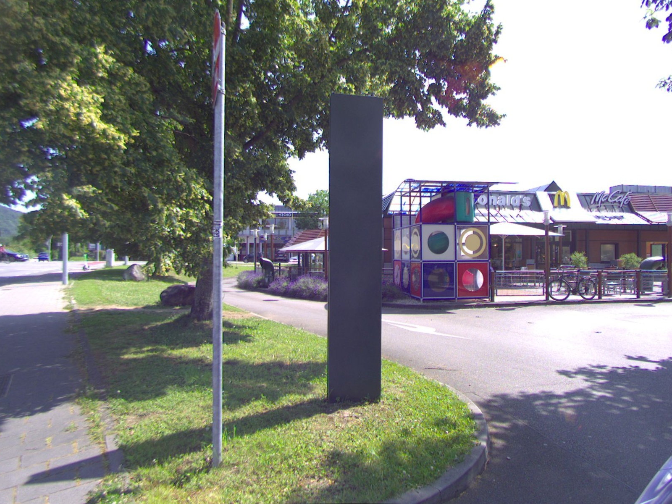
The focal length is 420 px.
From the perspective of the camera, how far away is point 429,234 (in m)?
13.6

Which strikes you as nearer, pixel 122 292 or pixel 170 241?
pixel 170 241

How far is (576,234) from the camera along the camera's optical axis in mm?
25750

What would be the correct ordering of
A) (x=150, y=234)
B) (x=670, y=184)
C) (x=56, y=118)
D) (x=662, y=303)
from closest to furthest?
(x=56, y=118) → (x=150, y=234) → (x=662, y=303) → (x=670, y=184)

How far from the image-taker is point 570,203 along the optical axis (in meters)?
24.9

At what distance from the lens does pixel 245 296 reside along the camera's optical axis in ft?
55.9

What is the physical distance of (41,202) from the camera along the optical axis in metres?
3.29

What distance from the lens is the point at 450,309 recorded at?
1270 centimetres

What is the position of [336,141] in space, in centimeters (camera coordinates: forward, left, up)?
(387, -1, 99)

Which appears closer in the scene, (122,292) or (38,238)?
(38,238)

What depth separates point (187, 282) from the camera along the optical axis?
25329 mm

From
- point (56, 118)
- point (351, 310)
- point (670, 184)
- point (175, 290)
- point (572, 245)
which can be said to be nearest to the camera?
point (56, 118)

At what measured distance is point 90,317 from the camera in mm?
8378

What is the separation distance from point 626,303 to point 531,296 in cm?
282

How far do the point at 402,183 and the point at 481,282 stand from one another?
4480 mm

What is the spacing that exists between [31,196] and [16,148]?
1.50ft

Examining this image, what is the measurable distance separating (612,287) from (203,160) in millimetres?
16386

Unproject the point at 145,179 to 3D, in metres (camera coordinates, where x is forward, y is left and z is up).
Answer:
(4.81, 2.15, 0.79)

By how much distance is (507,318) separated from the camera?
1031cm

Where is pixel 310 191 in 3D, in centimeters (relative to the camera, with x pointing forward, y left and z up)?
(6508, 385, 904)

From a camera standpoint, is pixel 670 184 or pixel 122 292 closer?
pixel 122 292

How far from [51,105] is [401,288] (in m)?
12.5

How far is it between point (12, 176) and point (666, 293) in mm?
19102
